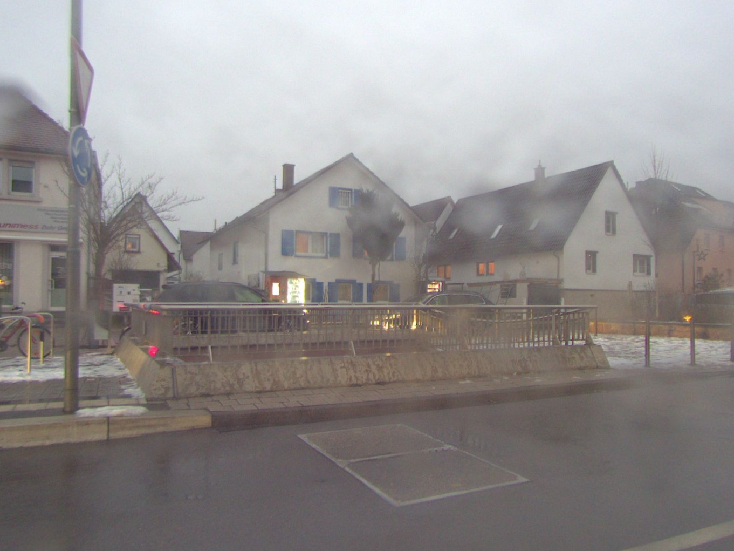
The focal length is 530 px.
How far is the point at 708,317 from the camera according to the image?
17.6 metres

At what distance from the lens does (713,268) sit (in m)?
45.4

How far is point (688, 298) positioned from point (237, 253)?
20.7 m

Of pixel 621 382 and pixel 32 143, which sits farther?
pixel 32 143

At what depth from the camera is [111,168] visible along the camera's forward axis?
1319 centimetres

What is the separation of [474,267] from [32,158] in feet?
93.1

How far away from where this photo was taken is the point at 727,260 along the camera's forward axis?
46905 mm

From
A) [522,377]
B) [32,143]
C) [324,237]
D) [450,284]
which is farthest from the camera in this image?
[450,284]

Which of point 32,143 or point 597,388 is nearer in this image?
point 597,388

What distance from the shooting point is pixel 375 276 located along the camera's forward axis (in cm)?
2688

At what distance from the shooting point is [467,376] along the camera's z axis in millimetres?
7883

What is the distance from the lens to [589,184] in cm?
3362

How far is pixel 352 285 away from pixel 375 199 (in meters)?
4.38

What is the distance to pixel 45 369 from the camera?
7.70 meters

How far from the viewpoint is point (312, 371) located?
22.6 feet

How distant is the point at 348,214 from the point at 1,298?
47.6 feet

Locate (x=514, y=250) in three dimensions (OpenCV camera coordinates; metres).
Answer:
(9.54, -1.56, 35.32)

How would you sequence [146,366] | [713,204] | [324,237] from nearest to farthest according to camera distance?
[146,366] → [324,237] → [713,204]

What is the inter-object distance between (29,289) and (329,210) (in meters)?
13.2

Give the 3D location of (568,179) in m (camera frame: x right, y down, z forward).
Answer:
(13.02, -5.98, 35.61)

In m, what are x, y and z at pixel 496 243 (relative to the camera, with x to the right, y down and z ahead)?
(8.69, -2.08, 36.57)

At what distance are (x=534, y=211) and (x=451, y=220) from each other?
8994 millimetres

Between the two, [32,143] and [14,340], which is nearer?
[14,340]
